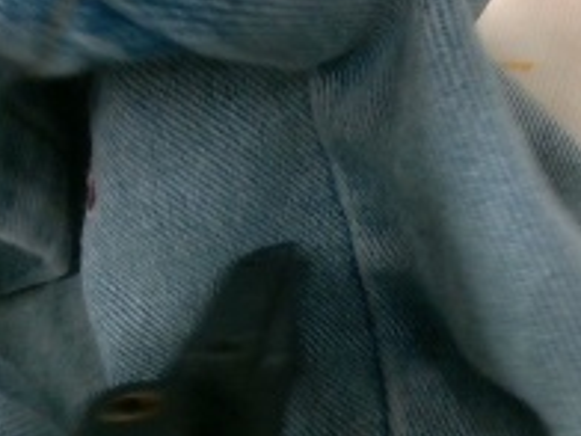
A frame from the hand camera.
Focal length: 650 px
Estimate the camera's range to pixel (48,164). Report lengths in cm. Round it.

That's 11 cm.

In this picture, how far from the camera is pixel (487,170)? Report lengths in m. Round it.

Pixel (487,170) sits about 0.08 m away.

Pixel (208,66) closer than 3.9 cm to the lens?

No.

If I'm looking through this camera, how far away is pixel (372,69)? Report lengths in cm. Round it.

Maybe 9 cm.

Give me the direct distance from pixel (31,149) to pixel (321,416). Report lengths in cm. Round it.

My estimate is 6 cm.

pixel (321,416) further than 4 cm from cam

Yes.

